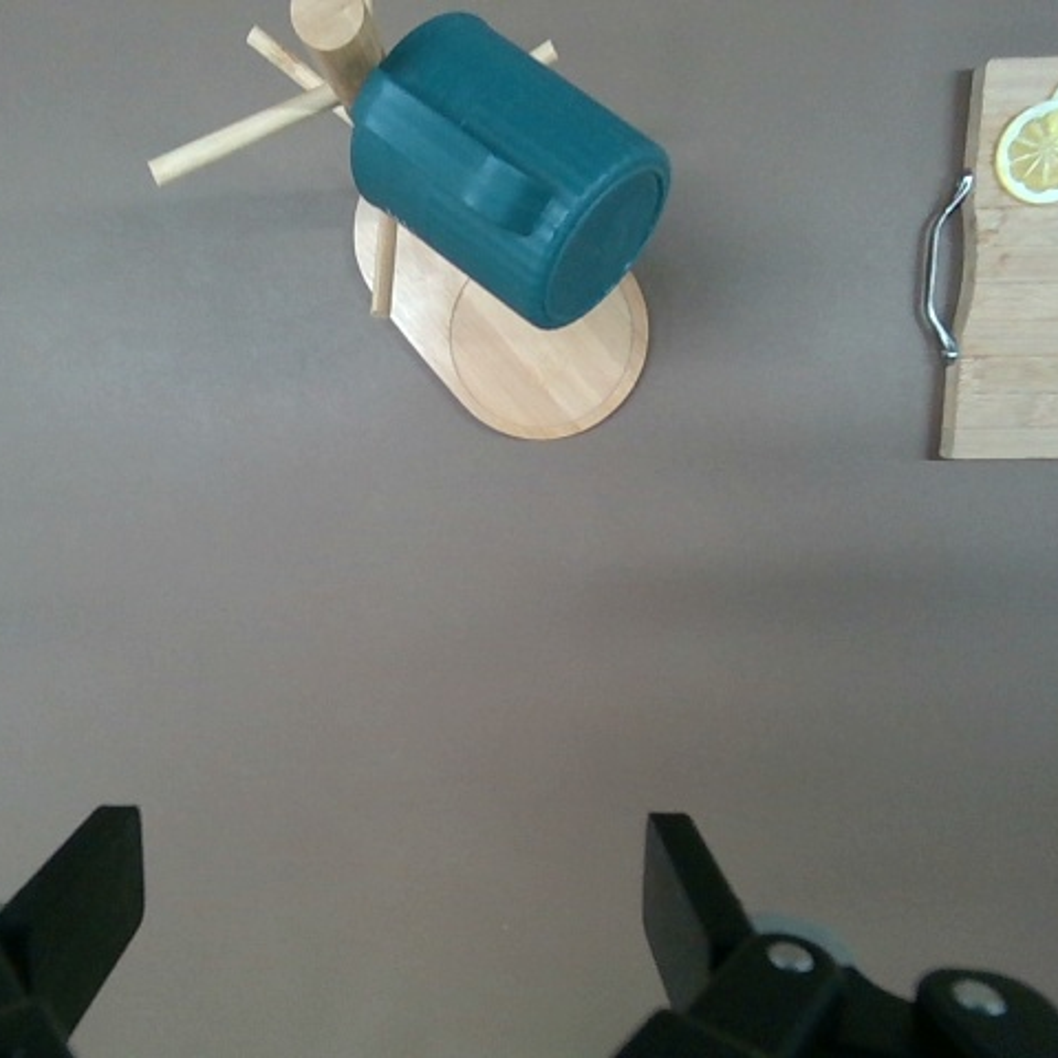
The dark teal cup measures 7 centimeters across.
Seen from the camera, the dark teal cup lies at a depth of 27 centimeters.
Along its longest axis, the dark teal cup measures 12 centimeters.
